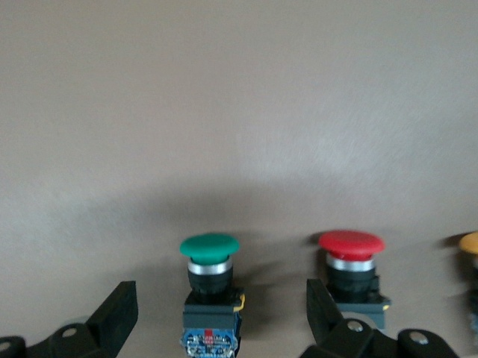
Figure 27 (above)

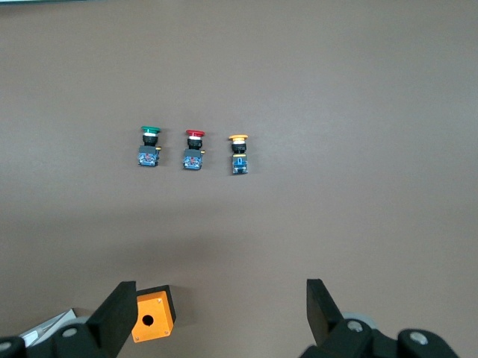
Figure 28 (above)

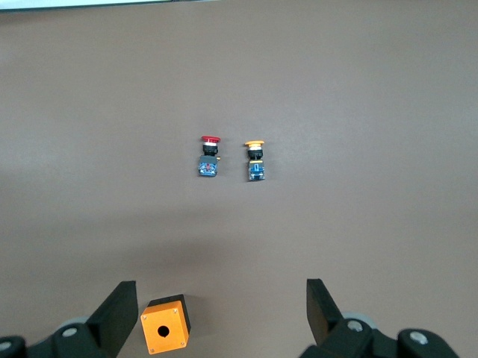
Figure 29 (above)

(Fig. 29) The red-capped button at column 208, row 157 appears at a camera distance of 56.3 cm.
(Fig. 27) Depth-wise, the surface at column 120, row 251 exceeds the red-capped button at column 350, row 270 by 4.3 cm.
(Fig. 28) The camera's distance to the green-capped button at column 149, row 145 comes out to 57.3 cm.
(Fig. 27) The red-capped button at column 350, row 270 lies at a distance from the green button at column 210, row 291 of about 8.7 cm.
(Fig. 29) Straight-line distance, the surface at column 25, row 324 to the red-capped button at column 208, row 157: 51.8 cm.
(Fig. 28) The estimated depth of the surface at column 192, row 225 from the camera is 60.8 cm.
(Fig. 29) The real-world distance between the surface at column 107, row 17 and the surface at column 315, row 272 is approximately 67.2 cm.
